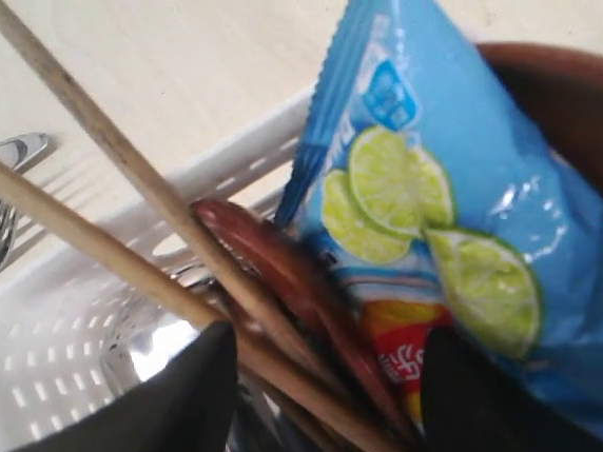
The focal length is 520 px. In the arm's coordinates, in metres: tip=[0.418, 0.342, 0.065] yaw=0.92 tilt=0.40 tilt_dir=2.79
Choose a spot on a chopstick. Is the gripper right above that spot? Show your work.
Chopstick: pixel (257, 355)
Spot straight below the gripper: (322, 378)
Error right in the image: about -0.014 m
Error up in the image: about 0.005 m
Image right, in the arm's axes = (cos(yaw), sin(yaw)) = (cos(0.92), sin(0.92)) = (0.606, 0.796)
Image up, in the arm's axes = (-sin(yaw), cos(yaw)) = (-0.796, 0.606)
Move = error right * image right + error up * image up = -0.014 * (0.606, 0.796) + 0.005 * (-0.796, 0.606) = (-0.012, -0.008) m
Target = tip + move = (0.418, 0.342) + (-0.012, -0.008) = (0.406, 0.334) m
Length of the move = sqrt((-0.012)^2 + (-0.008)^2) = 0.014 m
Lined up (within 0.02 m)? 0.014 < 0.02, so yes
